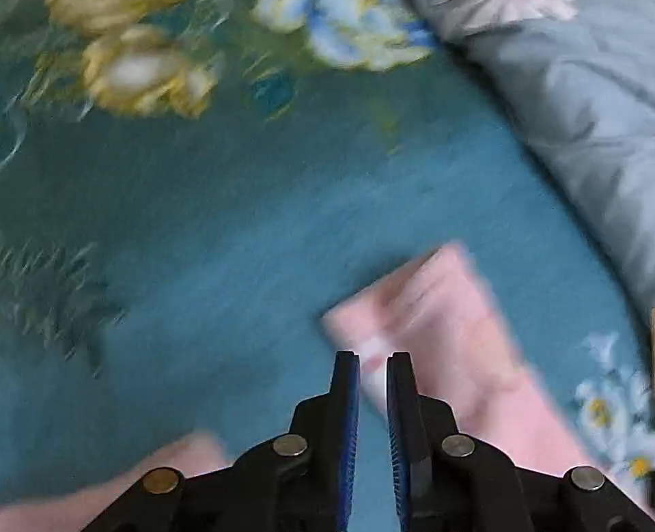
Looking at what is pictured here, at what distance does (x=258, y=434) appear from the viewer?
208 millimetres

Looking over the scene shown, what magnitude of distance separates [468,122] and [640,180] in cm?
15.0

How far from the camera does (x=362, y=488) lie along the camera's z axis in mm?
206

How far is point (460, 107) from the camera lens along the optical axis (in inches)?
12.58

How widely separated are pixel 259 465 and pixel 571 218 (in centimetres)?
31.7

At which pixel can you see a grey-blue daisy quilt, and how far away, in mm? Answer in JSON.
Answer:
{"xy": [619, 58], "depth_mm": 280}

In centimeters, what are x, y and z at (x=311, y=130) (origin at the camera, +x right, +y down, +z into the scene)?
(-1.2, -9.6, 28.7)

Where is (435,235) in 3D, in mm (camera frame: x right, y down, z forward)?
(71, -20, 270)

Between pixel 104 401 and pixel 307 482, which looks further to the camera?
pixel 104 401

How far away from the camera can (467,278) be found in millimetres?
216

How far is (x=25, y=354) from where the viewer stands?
0.195m

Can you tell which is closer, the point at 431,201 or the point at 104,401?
the point at 104,401

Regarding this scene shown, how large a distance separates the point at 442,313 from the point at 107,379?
18.4cm

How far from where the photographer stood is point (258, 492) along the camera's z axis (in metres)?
0.061

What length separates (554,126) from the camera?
28.2 cm

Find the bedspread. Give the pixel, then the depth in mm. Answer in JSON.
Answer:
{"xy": [196, 216], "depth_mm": 248}

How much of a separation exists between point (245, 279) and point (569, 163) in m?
0.253

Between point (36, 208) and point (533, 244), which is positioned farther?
point (533, 244)

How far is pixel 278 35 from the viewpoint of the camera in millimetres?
319
